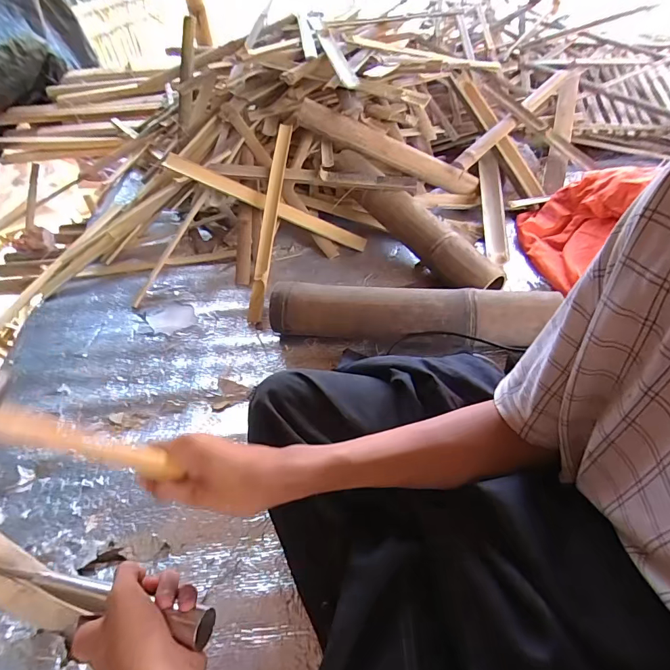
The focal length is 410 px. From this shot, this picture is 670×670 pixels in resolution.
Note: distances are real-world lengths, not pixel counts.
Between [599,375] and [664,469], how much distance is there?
0.252 feet

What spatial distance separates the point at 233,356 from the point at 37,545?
1.356 feet

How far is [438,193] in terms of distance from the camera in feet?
3.626

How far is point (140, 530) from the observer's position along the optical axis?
0.596 metres

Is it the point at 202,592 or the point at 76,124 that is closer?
the point at 202,592

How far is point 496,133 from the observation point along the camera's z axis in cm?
105.0

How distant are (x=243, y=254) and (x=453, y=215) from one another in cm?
55.9

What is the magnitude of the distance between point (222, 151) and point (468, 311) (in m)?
0.745

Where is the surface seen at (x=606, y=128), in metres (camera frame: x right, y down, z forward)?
(0.791, -0.600, 1.180)

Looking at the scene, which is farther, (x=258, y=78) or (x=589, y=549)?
(x=258, y=78)

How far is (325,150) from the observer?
1077mm

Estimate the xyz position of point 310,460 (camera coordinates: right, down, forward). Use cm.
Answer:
(-2.3, 12.1, 39.1)

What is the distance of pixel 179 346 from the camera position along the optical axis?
0.838m

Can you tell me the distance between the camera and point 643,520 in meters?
0.280

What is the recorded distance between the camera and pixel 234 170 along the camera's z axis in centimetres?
99.4

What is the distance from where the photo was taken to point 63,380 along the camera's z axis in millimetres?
787

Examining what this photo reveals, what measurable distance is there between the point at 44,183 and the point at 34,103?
44.1cm

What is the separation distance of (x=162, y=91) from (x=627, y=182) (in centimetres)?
151.6

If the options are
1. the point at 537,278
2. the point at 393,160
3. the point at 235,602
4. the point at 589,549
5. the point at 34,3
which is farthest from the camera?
the point at 34,3

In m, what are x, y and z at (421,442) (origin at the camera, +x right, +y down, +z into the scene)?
(0.086, 0.108, 0.406)

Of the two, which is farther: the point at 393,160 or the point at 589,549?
the point at 393,160

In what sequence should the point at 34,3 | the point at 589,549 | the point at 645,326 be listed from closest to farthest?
the point at 645,326 → the point at 589,549 → the point at 34,3

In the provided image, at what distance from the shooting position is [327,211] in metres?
1.085
